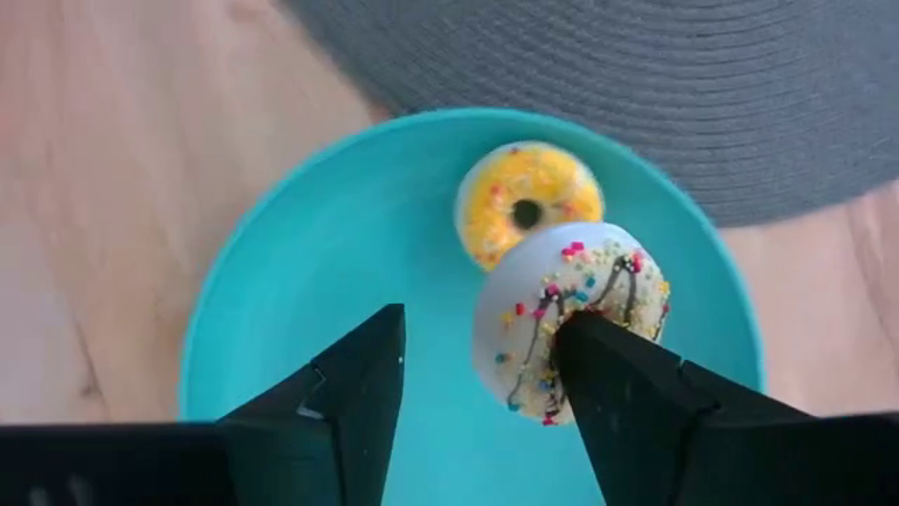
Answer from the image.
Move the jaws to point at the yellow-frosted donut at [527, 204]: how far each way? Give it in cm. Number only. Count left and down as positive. -1.6, -1.7
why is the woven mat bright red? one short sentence It isn't red, the woven mat is dark grey.
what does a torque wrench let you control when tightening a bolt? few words How much torque is applied
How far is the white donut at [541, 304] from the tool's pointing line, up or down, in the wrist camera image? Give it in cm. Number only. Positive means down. -1.4
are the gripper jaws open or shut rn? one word Open
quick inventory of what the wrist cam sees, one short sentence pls Two donuts on a teal plate, a round mat, a wooden surface and the black gripper fingers.
